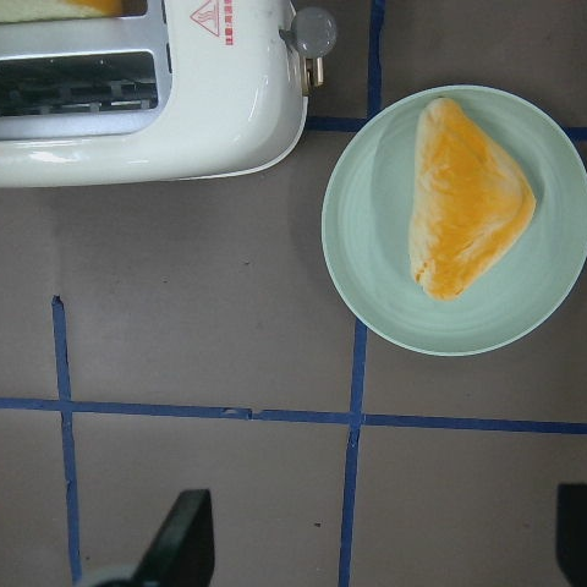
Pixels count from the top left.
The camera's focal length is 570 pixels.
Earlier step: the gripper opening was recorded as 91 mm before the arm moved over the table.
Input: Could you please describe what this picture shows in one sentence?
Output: A white toaster with bread in one slot and a pale green plate holding a triangular piece of bread sit on a gray-brown surface marked with blue lines, with dark gripper fingers at the bottom edge.
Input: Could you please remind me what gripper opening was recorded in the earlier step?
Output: It was 91 mm.
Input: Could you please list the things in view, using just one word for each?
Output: Toaster, bread, plate, tape, gripper
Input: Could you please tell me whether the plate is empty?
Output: No, the plate is not empty.
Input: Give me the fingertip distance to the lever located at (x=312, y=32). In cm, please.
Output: 22.8 centimeters
